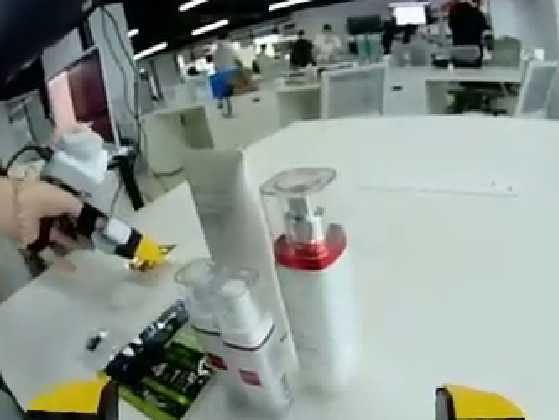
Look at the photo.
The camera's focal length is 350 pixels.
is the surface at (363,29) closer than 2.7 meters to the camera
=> No.
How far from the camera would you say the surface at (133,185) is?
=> About 0.90 meters.
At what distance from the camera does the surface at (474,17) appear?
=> About 3.54 meters.
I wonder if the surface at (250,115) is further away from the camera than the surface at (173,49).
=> No.
